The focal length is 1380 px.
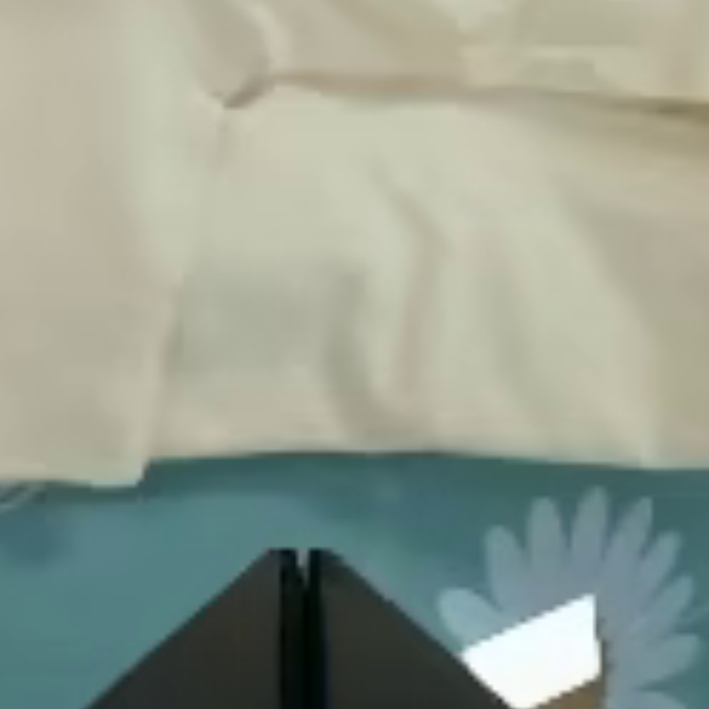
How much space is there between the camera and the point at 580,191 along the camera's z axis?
0.393 meters

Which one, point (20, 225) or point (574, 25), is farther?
point (574, 25)

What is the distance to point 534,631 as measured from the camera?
1.308 ft

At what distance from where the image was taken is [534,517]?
39.5cm

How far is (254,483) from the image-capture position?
33.6 centimetres

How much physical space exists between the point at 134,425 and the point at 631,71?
18.5 cm

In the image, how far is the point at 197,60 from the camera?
31.7 centimetres

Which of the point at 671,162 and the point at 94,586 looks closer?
the point at 94,586

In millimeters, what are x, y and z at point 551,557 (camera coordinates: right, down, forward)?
(57, 59, 400)

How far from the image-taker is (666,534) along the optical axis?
0.429m

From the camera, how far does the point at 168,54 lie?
31.2cm

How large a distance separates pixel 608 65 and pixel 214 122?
0.132m

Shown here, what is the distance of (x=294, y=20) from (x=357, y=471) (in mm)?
114

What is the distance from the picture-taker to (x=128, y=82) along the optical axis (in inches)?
12.10

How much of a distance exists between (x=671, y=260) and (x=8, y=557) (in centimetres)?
21.9

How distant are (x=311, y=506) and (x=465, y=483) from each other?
52mm

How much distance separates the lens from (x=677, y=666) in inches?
17.22

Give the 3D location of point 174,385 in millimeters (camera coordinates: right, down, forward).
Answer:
(-42, 7, 320)

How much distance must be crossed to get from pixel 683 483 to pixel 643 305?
61mm

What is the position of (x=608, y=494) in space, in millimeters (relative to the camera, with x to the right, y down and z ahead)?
(76, 42, 412)
